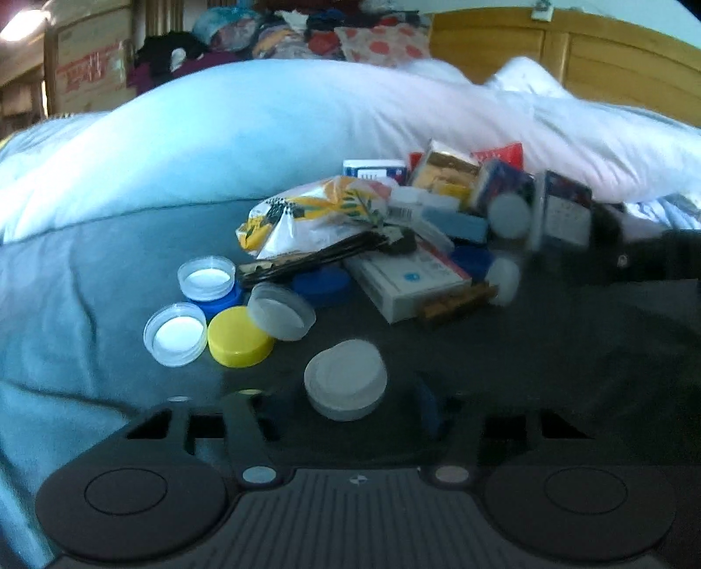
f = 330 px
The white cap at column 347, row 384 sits 134 mm from the camera.
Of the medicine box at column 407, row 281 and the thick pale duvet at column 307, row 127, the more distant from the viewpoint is the thick pale duvet.
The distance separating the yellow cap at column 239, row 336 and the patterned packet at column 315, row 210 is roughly 106 mm.
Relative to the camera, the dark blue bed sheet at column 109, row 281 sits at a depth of 228 mm.
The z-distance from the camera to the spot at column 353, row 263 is 235 mm.
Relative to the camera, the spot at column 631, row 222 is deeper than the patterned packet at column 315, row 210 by 145 mm.
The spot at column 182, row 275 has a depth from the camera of 203 mm.
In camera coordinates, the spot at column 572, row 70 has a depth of 716 mm.
